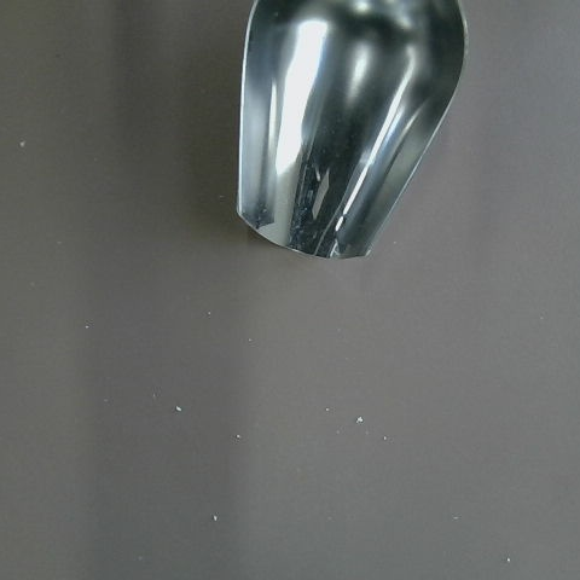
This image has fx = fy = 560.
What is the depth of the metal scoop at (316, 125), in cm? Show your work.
Physical size ≈ 9.1 cm
Edge pixels: (240, 122), (435, 130)
Apparent size = sqrt((435 - 240)^2 + (130 - 122)^2) = 195 px
Depth = focal length * physical size / apparent size = 560 * 9.1 / 195 = 26.1 cm
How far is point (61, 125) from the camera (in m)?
0.295
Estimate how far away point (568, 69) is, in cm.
28.1
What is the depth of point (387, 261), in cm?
30.0
